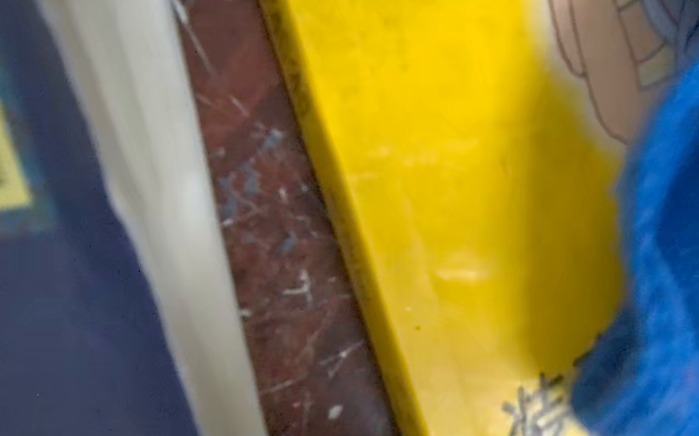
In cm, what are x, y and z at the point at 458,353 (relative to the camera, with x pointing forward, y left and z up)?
(8.7, -1.7, -2.0)

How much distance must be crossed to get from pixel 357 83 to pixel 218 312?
0.119ft

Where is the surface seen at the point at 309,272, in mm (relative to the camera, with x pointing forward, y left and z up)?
(94, 5, -9)

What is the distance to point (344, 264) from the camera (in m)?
0.09

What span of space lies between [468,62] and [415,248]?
2.8cm

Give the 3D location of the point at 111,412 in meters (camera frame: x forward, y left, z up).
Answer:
(0.082, 0.030, -0.025)

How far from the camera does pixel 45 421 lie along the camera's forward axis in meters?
0.08

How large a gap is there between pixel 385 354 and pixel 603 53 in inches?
2.30

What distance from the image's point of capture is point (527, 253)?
8.8cm

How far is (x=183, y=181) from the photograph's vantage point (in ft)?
0.28

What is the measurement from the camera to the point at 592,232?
0.09 meters

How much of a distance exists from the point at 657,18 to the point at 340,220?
62 mm

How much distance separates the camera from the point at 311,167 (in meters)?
0.09

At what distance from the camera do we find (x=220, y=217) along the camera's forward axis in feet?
0.30

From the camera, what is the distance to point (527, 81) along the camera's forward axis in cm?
8.8

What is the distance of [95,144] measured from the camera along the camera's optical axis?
0.269ft

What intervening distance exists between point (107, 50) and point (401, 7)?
38mm
